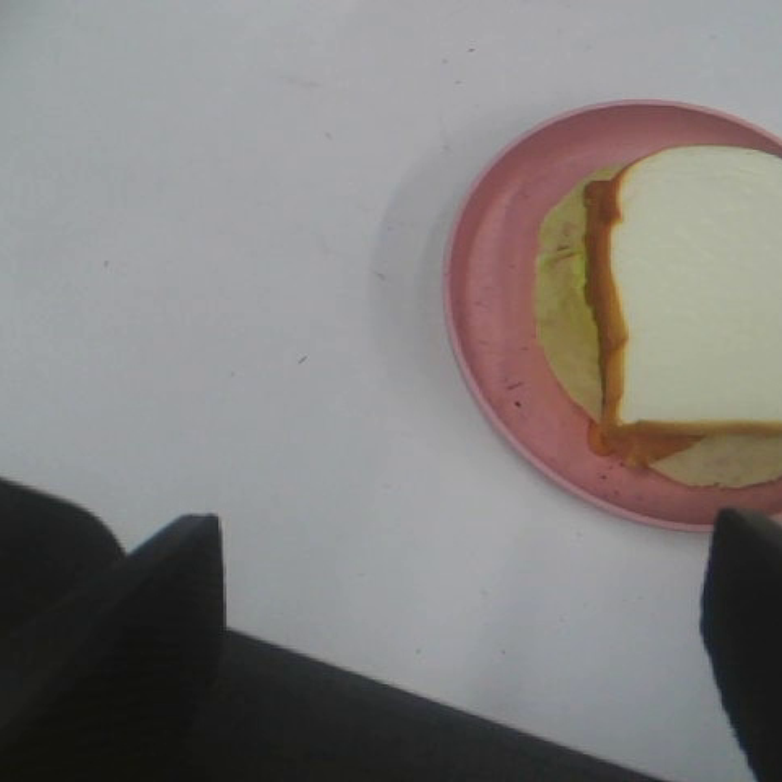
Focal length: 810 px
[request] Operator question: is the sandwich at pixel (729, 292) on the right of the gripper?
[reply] yes
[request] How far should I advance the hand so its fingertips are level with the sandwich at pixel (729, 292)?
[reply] about 8.6 inches
